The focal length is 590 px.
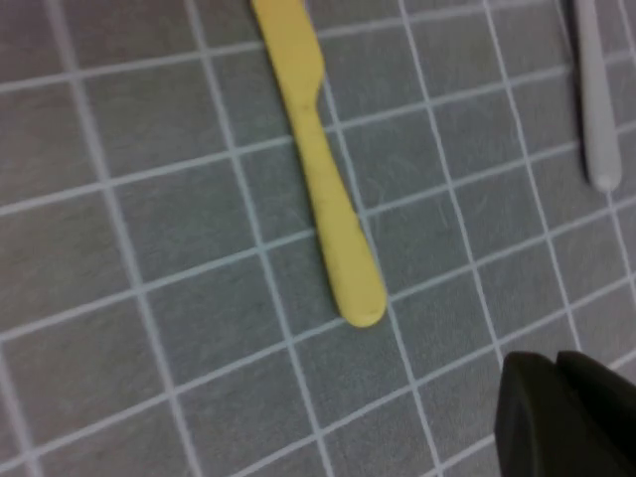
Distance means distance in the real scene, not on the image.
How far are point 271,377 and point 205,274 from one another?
49 millimetres

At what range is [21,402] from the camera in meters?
0.203

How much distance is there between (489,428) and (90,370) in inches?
6.80

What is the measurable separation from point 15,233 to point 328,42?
0.148 m

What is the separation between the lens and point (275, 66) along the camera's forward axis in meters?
0.248

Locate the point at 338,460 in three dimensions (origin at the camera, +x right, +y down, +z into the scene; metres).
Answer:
(0.008, 0.090, 0.244)

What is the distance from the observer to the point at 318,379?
0.803ft

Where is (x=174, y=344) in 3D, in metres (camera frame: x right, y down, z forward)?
(-0.054, 0.039, 0.225)

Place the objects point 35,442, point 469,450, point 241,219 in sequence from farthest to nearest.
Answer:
point 469,450
point 241,219
point 35,442

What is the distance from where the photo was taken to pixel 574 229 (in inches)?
11.91

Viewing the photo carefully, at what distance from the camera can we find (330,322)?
9.82 inches

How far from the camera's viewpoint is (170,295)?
0.740ft

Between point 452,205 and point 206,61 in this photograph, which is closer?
point 206,61

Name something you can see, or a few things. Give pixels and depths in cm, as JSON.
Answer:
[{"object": "pale yellow knife", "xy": [318, 169], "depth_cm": 24.7}]

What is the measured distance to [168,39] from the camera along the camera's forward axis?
0.236 metres

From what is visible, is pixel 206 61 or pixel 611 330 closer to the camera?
pixel 206 61

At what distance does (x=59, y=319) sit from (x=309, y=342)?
9.5cm

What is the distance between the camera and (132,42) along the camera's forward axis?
23.0cm
